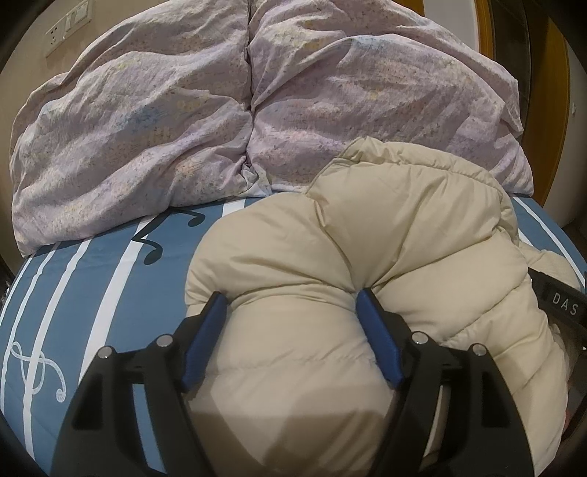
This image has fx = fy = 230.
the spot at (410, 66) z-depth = 7.3in
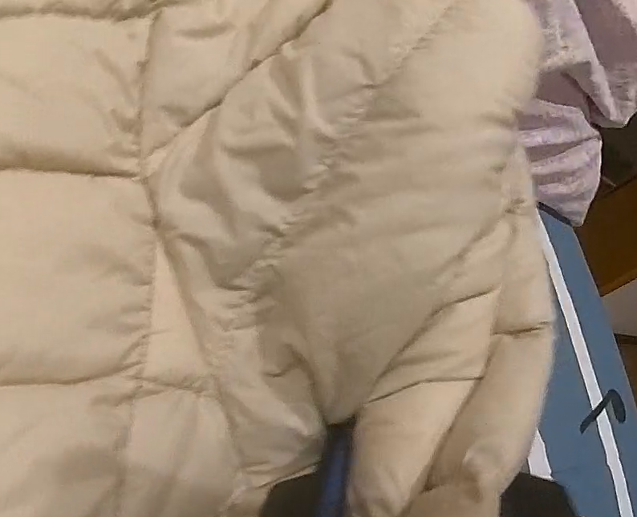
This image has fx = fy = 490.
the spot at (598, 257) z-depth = 59.9in
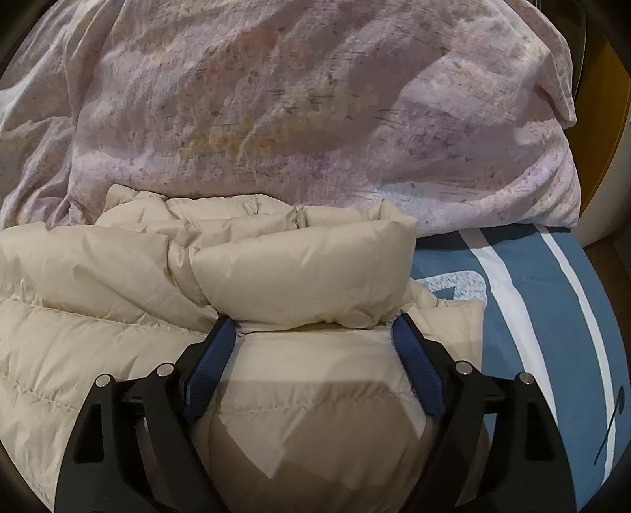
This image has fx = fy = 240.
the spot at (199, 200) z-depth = 5.3in
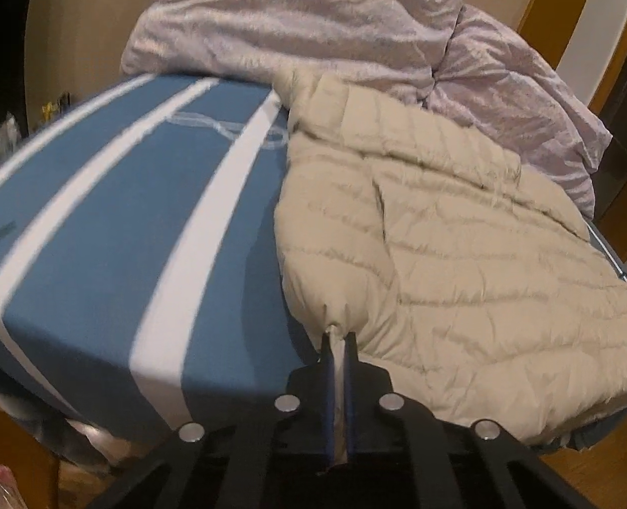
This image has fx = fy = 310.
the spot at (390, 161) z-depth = 11.6in
